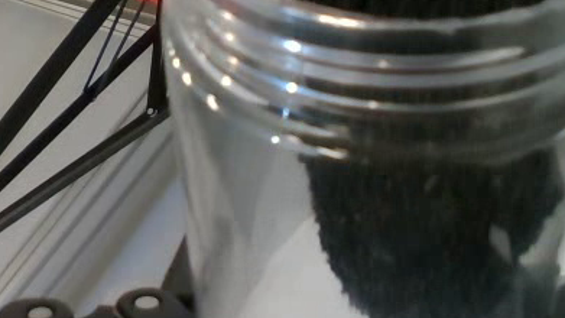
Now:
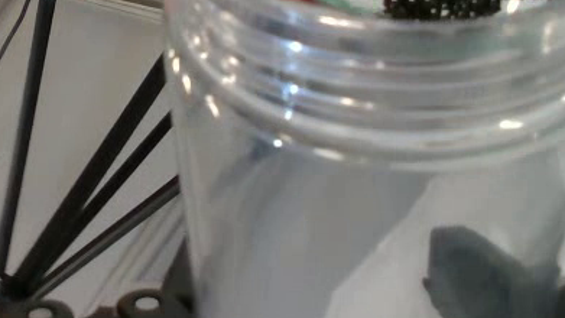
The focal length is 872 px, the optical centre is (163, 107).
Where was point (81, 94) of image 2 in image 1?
out of view
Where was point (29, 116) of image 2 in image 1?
out of view
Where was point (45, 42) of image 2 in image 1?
out of view
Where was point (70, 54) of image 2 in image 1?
out of view
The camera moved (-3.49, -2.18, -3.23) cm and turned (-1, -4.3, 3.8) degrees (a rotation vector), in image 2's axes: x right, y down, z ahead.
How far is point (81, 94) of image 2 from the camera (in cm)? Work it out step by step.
Match in image 1: out of view, so can't triangulate
Depth ≈ 181.0 cm
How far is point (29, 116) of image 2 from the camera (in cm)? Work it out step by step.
Match in image 1: out of view, so can't triangulate
Depth ≈ 86.1 cm
